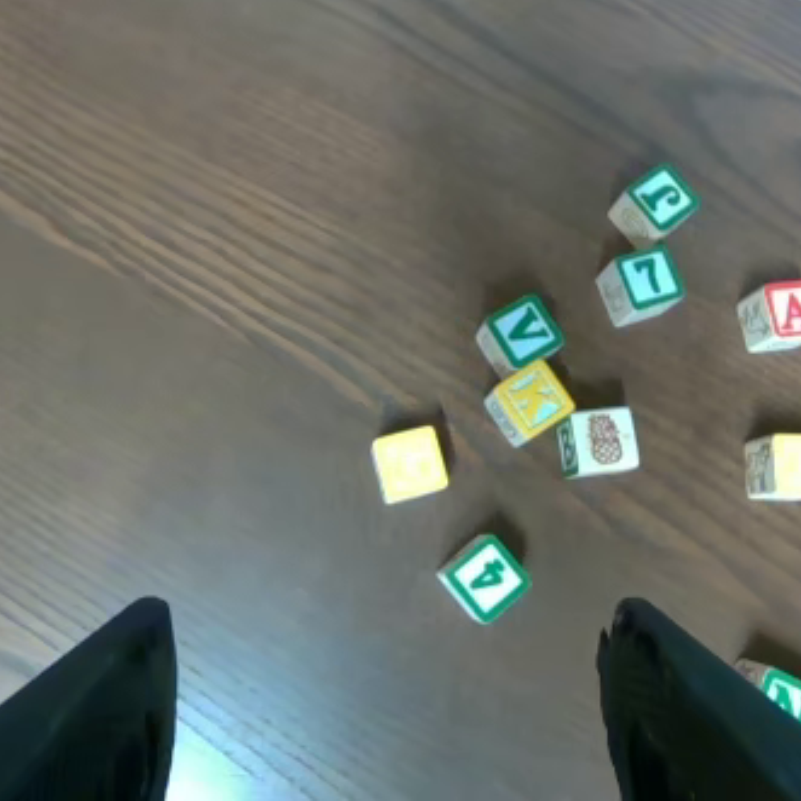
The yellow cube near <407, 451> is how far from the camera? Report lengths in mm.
around 373 millimeters
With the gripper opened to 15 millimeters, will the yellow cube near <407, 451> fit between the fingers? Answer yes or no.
no
